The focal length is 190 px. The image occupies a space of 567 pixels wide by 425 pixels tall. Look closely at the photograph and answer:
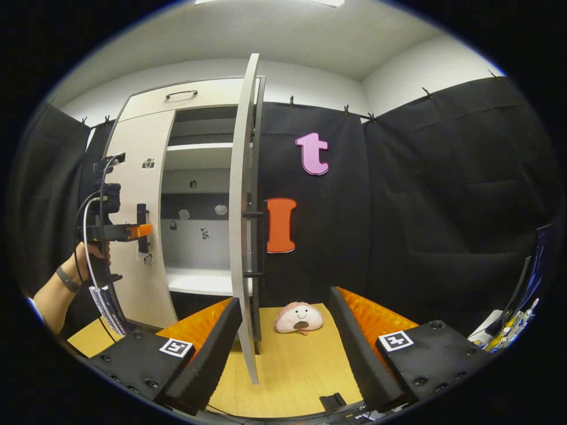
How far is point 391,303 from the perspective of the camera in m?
0.815

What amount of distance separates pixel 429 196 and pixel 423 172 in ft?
0.471

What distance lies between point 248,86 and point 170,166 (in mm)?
551

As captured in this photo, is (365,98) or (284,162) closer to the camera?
(284,162)

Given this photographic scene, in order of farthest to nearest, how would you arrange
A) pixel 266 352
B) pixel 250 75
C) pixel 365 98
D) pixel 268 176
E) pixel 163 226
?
pixel 365 98 > pixel 268 176 > pixel 163 226 > pixel 266 352 > pixel 250 75

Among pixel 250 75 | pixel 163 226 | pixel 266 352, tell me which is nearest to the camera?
pixel 250 75

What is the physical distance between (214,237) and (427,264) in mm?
1000

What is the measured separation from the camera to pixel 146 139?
1.466 feet

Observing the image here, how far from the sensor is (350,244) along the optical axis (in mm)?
1034

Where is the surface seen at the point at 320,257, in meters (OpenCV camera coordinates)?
(0.211, 0.289, 1.042)

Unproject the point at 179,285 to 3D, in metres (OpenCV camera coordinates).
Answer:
(-0.339, 0.267, 0.507)

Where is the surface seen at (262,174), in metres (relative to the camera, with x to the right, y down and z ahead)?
(-0.114, -0.236, 1.011)

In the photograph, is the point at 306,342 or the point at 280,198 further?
the point at 280,198

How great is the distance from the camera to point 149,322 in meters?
0.445

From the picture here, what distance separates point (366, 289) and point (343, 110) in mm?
1381

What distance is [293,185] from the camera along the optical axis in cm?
103.7

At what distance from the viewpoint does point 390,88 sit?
1404mm

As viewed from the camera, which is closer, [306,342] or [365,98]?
[306,342]

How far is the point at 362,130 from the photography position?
108.4 centimetres

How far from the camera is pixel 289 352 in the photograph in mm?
605

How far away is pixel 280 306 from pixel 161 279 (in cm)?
78.8

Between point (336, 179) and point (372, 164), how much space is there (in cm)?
28.0

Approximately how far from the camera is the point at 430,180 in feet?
2.309
